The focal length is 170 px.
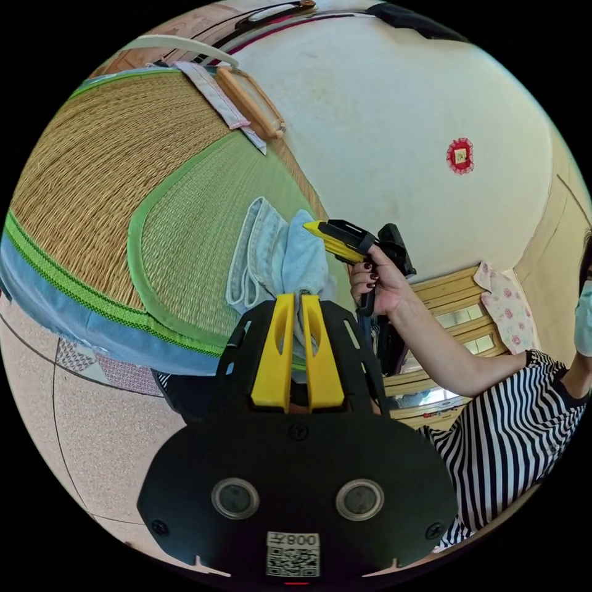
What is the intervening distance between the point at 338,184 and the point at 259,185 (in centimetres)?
98.4

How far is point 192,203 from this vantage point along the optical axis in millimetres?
237

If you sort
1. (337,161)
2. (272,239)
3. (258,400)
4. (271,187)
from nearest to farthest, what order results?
(258,400) < (272,239) < (271,187) < (337,161)

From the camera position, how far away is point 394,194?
118.6 cm

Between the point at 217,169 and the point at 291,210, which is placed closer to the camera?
the point at 217,169

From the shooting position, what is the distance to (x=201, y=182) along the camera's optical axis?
26.3 centimetres

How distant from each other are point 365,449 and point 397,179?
164.0 cm

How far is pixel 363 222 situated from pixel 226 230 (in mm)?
1519

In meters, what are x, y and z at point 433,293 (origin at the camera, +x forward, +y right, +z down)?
(2.011, 1.869, -0.123)

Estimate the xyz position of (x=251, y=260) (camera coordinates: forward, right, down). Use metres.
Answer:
(0.301, -0.086, -0.075)

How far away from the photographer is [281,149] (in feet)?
2.600

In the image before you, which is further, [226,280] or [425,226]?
[425,226]

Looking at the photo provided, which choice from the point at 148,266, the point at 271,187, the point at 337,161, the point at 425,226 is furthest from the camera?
the point at 425,226

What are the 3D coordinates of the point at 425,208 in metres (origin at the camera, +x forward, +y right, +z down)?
(1.240, 1.182, -0.883)

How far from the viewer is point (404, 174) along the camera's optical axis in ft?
3.303

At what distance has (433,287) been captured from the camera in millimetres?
2028

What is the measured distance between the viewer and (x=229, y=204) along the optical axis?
335mm

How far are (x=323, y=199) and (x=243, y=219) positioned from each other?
1.193 m

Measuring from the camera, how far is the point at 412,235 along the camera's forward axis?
154.3 centimetres

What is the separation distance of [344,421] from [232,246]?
340 millimetres

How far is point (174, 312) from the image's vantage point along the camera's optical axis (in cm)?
18.3

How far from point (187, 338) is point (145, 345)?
0.059 m

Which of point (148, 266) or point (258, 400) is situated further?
point (148, 266)
